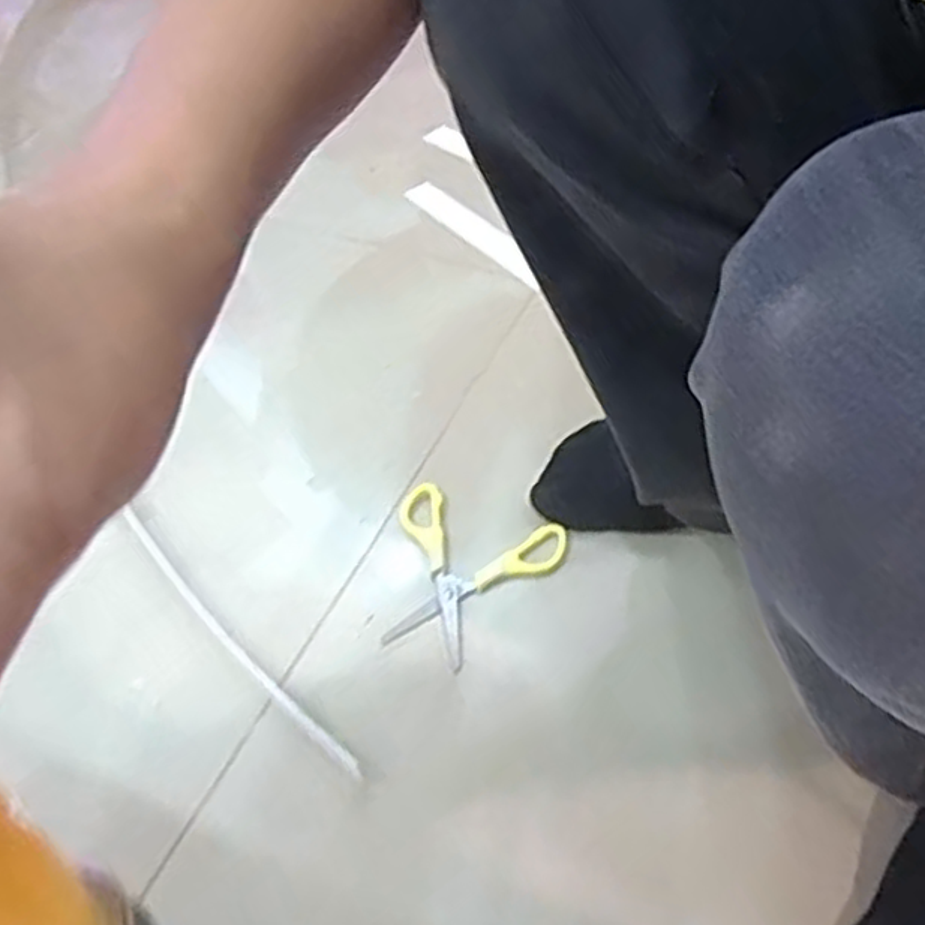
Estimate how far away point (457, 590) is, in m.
0.56
